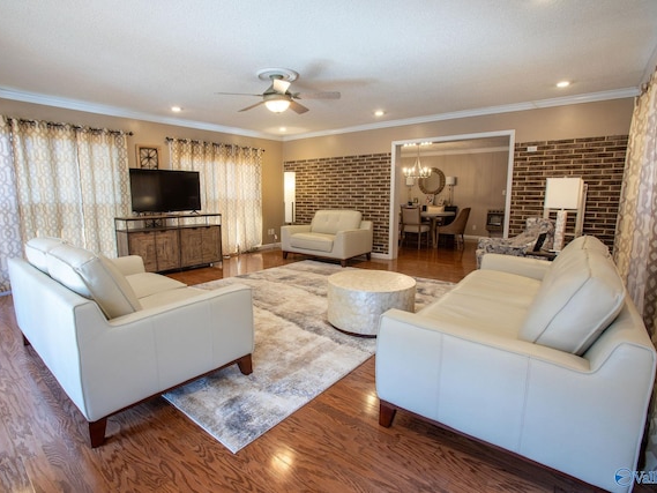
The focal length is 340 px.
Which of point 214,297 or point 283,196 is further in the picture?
point 283,196

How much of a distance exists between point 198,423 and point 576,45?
3.82m

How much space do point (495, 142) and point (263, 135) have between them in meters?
5.28

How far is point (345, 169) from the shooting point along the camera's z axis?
6475 mm

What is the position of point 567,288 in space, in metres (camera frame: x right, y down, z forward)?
(0.94, 0.16, 1.37)

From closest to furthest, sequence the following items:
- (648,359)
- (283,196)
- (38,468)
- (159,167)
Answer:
1. (648,359)
2. (38,468)
3. (159,167)
4. (283,196)

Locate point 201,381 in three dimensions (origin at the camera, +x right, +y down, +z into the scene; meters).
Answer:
(-0.80, 0.85, 2.10)

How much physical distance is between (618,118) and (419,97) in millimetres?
2321

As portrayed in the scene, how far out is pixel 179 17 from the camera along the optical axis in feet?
7.32

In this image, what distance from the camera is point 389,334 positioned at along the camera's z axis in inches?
63.1

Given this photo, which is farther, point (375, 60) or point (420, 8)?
point (375, 60)

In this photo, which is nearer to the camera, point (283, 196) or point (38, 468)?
point (38, 468)

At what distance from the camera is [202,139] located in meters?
5.80

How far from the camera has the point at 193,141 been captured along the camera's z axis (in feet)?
18.4

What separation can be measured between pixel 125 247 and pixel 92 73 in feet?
7.22

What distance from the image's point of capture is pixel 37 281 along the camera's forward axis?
1775 millimetres

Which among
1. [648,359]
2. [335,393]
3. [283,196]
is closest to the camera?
[648,359]

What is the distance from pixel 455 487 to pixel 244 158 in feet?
19.9

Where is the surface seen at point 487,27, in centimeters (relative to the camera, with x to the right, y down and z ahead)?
(113, -156, 245)

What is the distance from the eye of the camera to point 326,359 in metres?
2.41

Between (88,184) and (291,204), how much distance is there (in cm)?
325

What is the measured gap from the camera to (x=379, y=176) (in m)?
6.08

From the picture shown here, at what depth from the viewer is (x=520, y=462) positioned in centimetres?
155
